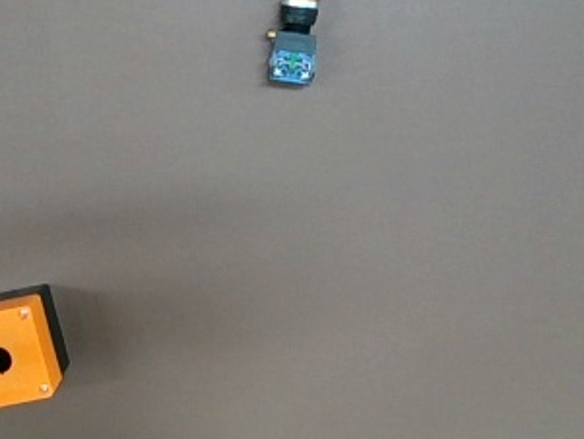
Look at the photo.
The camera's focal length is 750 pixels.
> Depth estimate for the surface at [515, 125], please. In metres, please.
0.633m
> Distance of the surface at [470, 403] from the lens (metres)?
0.680m
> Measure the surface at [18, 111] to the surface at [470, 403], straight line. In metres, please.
0.462m
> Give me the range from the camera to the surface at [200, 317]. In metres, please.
0.648m
